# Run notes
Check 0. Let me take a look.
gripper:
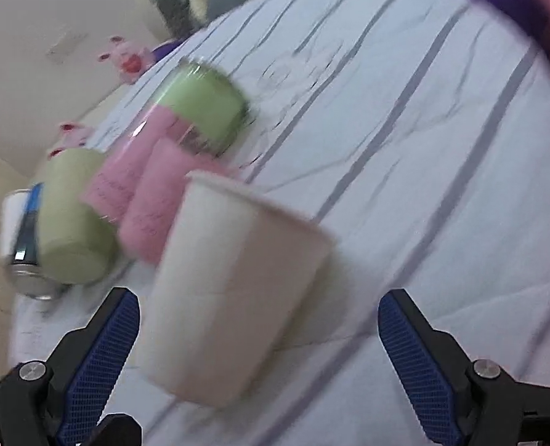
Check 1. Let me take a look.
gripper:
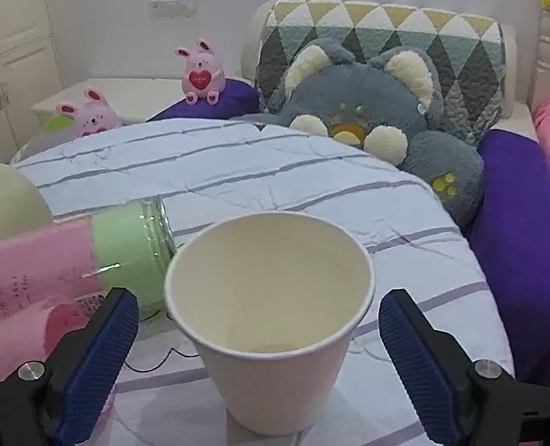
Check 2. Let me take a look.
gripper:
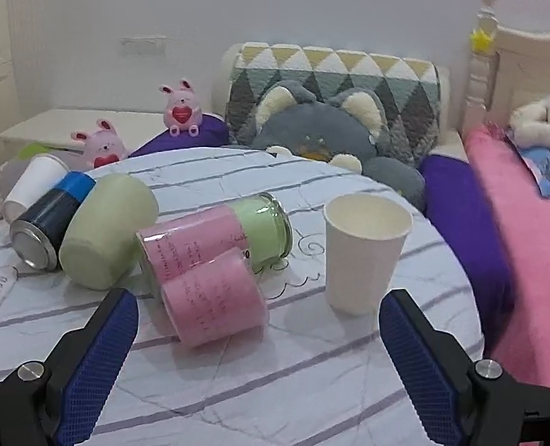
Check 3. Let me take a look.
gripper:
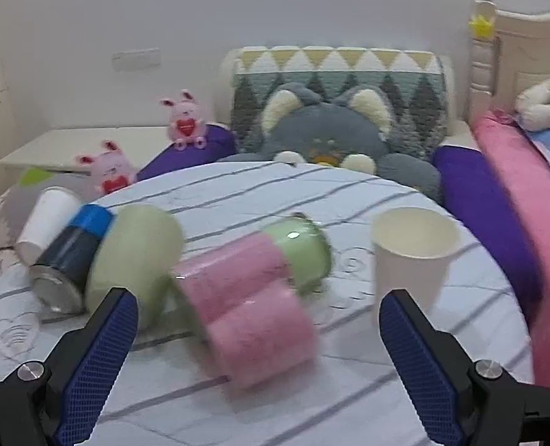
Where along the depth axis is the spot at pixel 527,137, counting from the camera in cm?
95.5
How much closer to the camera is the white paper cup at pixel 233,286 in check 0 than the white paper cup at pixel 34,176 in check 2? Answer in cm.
24.0
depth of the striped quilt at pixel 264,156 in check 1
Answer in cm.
36.7
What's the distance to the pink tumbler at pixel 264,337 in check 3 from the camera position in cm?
24.2
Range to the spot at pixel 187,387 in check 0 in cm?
14.7
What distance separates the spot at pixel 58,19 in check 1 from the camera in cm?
150.6
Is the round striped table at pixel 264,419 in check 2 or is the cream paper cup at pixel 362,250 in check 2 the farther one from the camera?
cream paper cup
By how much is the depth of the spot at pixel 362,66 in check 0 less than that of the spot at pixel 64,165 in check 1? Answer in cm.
14.5
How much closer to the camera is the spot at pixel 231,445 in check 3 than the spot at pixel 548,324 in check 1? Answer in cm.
15.0
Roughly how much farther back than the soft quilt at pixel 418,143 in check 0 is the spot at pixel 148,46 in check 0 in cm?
103.5
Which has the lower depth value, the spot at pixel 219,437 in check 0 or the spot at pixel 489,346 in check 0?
spot at pixel 489,346 in check 0
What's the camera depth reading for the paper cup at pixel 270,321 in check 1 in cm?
17.1
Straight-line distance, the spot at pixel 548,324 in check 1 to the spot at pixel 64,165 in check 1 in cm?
61.2
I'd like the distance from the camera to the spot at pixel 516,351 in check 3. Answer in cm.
25.6
